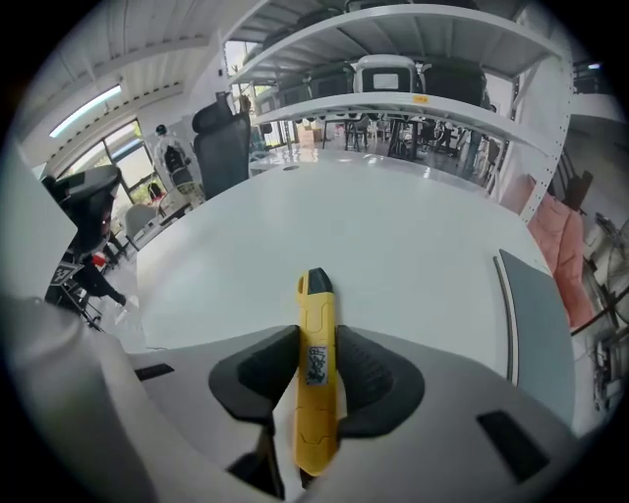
Range to the utility knife at <315, 384> (mm)? Roughly is fine. Just the number. 94
The spot at <199, 319> or the spot at <367, 185>, which one's closer? spot at <199, 319>
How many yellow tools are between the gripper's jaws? There is one yellow tool between the jaws.
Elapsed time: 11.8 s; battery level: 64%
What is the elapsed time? The elapsed time is 11.8 s.
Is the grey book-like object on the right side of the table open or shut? It is shut.
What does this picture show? A fisheye view shows a gripper with black fingertips around a yellow and black tool above a white table, with shelves, chairs and windows in the background.
